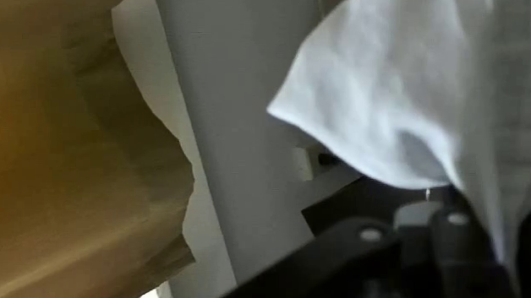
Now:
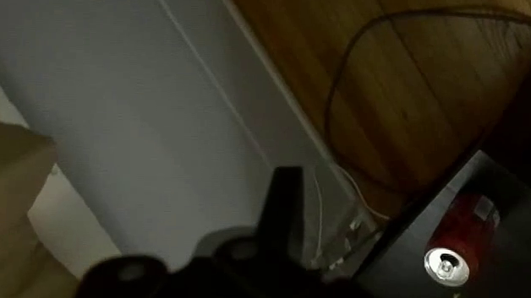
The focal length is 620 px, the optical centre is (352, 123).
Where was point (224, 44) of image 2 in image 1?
out of view
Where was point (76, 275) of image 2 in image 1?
[134, 77]
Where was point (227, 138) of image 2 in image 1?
[302, 9]
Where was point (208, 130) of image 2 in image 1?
out of view
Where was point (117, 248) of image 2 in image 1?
[174, 68]
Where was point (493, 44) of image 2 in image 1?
out of view
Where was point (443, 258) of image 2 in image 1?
hidden
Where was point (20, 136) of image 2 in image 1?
out of view
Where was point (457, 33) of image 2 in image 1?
out of view
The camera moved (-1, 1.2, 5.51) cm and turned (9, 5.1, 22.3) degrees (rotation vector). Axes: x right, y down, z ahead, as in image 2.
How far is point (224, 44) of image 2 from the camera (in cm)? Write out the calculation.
Match in image 1: out of view, so can't triangulate
Depth ~ 138.2 cm
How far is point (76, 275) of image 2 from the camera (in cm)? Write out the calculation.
Match in image 1: (134, 77)
Lens distortion: small
With the camera's turn undone = (134, 77) rotated by (-9, -5.1, -22.3) degrees = (86, 274)
Parallax in x = 86 - 76 = 10 px
Pixels from centre = 86 - 352 = -266 px
Depth = (focal length * move right - pixels from centre * move ahead) / parallax = (620 * (-1) - (-266) * 5.51) / 10 = (-620 - (-1465.66)) / 10 = 845.66 / 10 = 84.6 cm
